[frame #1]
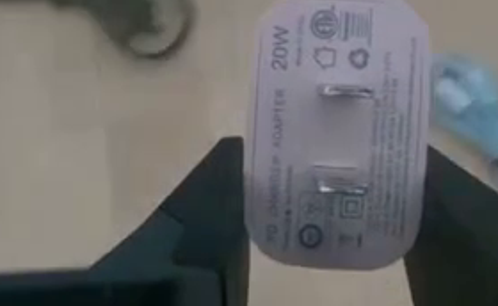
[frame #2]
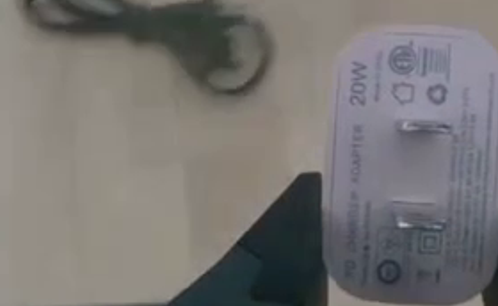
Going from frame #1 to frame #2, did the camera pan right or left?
left

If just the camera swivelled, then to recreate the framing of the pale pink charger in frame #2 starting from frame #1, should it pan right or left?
left

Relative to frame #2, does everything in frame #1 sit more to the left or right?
left

